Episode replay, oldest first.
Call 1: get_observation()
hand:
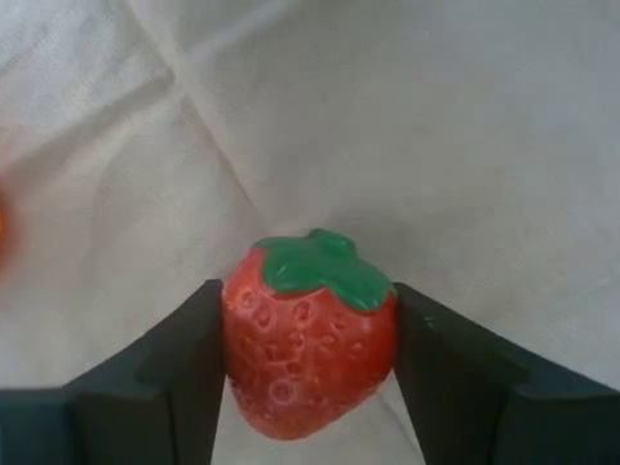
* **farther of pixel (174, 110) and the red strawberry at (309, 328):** pixel (174, 110)
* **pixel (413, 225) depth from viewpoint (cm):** 12.2
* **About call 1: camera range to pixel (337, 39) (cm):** 11.7
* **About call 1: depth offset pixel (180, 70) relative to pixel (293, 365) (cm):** 3.3
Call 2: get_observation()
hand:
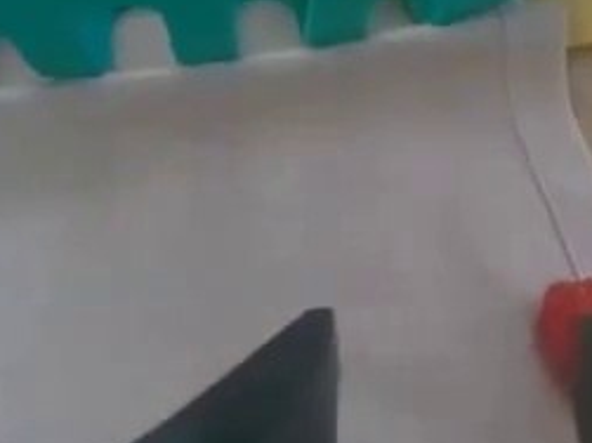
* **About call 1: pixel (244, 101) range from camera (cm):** 11.8
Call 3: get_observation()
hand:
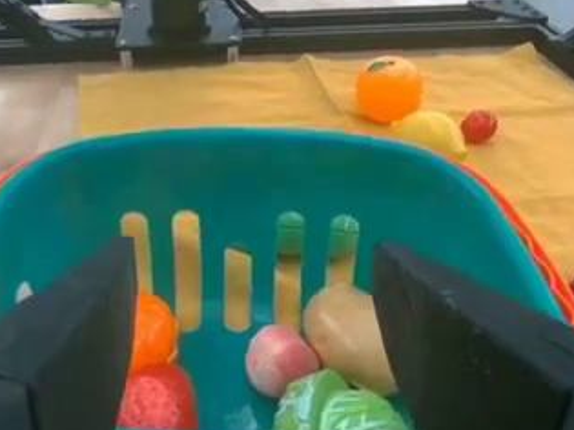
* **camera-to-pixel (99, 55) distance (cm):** 57.3
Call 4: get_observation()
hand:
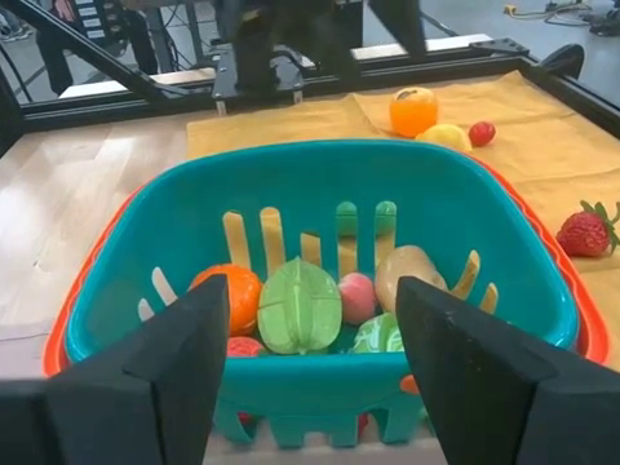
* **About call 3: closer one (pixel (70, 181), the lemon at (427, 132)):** pixel (70, 181)
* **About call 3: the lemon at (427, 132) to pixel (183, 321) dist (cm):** 22.6
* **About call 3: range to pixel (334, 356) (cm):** 27.1
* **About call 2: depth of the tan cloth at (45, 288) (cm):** 15.1
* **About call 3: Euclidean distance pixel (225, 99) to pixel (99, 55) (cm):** 15.3
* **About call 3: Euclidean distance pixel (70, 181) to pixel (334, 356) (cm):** 14.5
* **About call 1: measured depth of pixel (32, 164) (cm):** 11.8
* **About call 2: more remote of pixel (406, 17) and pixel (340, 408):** pixel (406, 17)
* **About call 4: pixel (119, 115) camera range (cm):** 57.0
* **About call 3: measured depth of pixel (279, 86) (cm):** 54.6
